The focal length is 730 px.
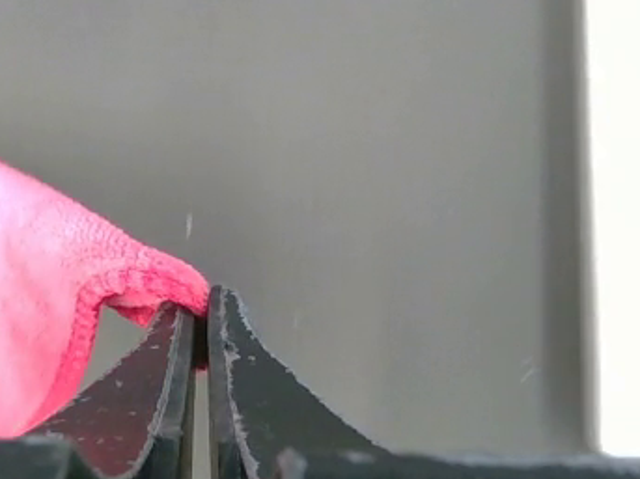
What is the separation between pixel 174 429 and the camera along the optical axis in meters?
0.079

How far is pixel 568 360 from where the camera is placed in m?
0.368

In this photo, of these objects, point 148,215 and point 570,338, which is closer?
point 570,338

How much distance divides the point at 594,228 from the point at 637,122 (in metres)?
0.056

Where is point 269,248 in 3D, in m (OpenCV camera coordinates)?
(-0.028, 0.005, 0.395)

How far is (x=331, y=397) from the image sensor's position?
1.217 ft

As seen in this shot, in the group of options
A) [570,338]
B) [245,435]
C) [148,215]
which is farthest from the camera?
[148,215]

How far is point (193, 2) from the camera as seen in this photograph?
0.446 m

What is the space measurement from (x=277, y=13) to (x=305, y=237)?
0.143 m

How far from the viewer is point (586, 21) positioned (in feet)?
1.238

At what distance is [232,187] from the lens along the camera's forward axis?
0.407 metres

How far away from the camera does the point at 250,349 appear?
107 millimetres

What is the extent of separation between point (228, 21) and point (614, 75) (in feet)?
0.709

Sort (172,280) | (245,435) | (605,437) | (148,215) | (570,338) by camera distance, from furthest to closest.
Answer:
(148,215) > (570,338) > (605,437) > (172,280) > (245,435)

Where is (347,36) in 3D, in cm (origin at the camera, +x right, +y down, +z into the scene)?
(1.6, -11.9, 42.9)

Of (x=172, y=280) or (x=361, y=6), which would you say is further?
(x=361, y=6)

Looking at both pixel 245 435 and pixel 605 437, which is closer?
pixel 245 435

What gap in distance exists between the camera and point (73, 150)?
0.423 meters

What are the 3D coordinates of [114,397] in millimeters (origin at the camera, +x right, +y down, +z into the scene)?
(-25, 19, 86)

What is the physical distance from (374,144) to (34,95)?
0.213 metres

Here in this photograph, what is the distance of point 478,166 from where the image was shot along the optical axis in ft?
1.312

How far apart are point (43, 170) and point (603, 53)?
31.1cm

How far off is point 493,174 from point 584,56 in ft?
0.237
